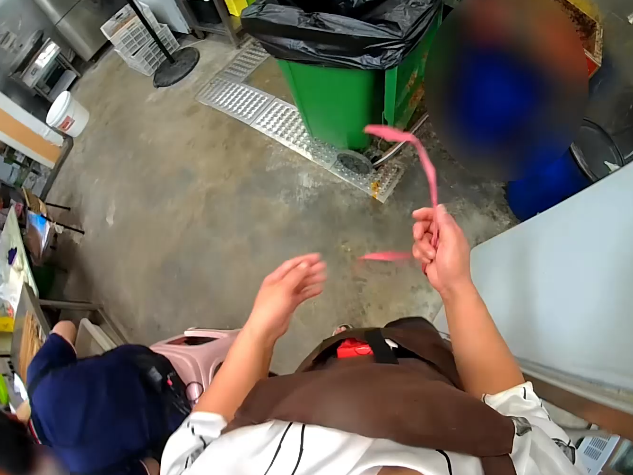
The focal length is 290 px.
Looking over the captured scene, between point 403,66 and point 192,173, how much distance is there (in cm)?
124.6

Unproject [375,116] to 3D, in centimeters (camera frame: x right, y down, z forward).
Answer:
(21.3, -46.4, 103.1)

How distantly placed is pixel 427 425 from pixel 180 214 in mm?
1616

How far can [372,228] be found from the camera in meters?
1.43

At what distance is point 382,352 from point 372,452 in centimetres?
27.2

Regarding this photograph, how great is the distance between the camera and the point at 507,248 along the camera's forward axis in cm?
81.0

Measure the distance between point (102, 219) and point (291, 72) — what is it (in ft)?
5.23

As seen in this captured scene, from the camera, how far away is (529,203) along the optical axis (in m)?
1.26

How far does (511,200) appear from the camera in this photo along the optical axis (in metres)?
1.33

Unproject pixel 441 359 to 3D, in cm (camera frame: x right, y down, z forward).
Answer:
(24.3, 24.2, 50.5)

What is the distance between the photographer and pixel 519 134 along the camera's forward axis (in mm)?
1129

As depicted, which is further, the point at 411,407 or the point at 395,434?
the point at 411,407

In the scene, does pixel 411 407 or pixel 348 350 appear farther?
pixel 348 350

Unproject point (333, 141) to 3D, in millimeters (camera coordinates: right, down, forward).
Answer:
(81, -500, 1471)

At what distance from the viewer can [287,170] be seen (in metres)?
1.53

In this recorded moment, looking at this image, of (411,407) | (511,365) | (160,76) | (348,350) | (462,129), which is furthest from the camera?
(160,76)

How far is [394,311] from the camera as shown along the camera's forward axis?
52.72 inches

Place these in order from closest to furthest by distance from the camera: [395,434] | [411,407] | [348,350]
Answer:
[395,434] → [411,407] → [348,350]

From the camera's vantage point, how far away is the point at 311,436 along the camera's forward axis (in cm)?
19.8

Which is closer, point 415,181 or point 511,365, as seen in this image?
point 511,365

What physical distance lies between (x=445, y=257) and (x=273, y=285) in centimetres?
23.7

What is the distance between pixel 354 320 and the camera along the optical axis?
1.32 metres

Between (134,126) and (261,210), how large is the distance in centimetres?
135.9
